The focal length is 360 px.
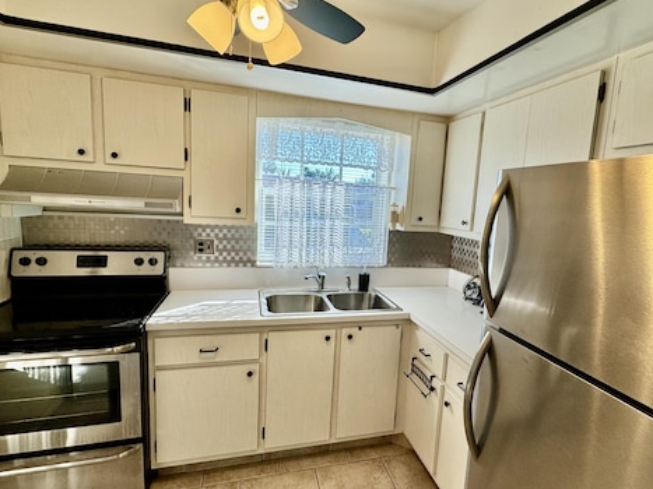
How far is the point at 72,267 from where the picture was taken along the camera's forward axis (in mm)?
2300

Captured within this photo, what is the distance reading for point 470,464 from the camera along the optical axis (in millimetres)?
1218

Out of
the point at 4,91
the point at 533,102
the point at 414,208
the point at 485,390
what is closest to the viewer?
the point at 485,390

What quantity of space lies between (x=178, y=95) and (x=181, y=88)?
4 centimetres

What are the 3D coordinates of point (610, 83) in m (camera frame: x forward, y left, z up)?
(1.29, -1.09, 0.62)

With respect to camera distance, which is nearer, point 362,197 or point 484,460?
point 484,460

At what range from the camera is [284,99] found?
7.54 ft

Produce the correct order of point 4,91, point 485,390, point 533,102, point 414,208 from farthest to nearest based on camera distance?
point 414,208 > point 4,91 > point 533,102 > point 485,390

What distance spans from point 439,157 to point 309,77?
1.11 meters

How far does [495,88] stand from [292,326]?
168 centimetres

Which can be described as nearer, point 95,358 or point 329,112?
point 95,358

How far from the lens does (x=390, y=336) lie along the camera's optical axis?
2151 mm

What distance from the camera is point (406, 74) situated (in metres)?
2.04

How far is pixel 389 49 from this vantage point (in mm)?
2014

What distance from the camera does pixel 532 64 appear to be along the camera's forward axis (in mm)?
1504

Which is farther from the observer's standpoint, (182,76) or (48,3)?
(182,76)

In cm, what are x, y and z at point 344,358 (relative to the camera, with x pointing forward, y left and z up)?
(213, -12, -67)

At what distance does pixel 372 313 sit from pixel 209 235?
1207 mm

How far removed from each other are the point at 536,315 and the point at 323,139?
1899 mm

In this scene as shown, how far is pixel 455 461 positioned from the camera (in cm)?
165

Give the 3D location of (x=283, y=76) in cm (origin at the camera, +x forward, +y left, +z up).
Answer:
(195, 21, 88)

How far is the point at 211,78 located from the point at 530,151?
1.75 m

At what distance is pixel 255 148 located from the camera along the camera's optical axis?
7.55ft
